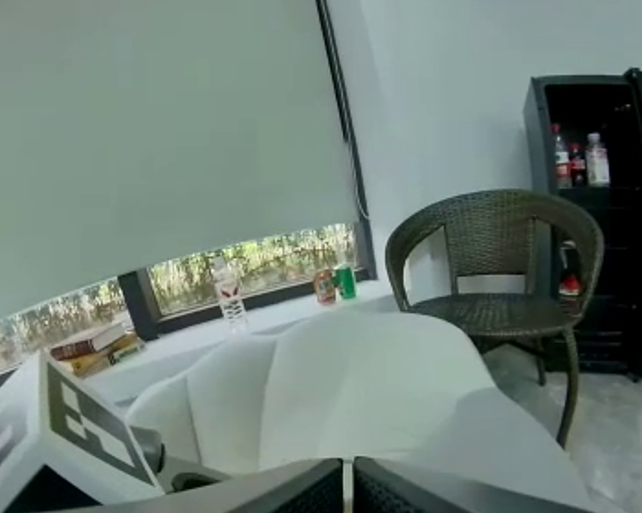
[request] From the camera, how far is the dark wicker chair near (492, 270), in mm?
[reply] Around 767 millimeters
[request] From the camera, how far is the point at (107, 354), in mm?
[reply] Around 695 millimeters
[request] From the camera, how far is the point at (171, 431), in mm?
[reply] Around 499 millimeters
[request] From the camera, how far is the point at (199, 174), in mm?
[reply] Around 955 millimeters
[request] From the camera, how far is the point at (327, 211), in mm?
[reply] Around 1094 millimeters
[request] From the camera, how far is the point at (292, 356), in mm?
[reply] Around 549 millimeters
